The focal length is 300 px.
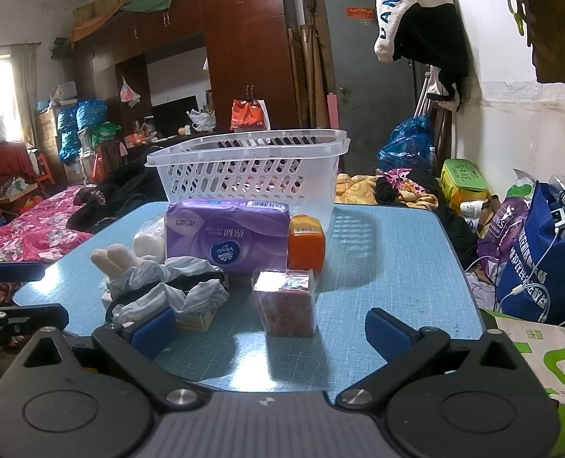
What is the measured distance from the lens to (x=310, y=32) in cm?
242.4

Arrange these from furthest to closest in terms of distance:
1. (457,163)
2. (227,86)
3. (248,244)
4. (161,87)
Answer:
1. (161,87)
2. (227,86)
3. (457,163)
4. (248,244)

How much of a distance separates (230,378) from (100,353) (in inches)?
6.03

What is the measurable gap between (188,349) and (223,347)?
1.25 inches

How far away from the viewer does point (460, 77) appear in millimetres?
1107

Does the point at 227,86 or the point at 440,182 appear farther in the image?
the point at 227,86

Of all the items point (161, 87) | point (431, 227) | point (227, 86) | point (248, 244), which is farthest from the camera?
point (161, 87)

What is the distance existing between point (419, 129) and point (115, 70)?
3.04 m

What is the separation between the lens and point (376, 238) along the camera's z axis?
0.39 meters

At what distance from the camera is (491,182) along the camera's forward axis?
992 millimetres

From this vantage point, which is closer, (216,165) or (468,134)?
(216,165)

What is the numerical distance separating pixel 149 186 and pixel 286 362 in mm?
1360

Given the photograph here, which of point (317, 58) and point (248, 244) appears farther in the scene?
point (317, 58)

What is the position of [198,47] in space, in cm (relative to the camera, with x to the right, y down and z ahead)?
(-87.1, -193.9, 264.5)

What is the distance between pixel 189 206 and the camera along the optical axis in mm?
270

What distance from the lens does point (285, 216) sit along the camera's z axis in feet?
0.89

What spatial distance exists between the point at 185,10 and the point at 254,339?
9.929ft

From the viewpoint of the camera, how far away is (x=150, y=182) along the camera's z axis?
1.39 meters

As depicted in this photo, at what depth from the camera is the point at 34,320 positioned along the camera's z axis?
127mm

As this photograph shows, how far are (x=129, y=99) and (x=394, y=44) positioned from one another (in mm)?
2849

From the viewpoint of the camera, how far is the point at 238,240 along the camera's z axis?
0.27 metres

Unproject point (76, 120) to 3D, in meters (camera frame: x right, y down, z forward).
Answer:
(-2.224, -1.219, 2.521)

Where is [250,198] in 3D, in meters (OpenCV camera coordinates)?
(-0.042, -0.040, 0.387)
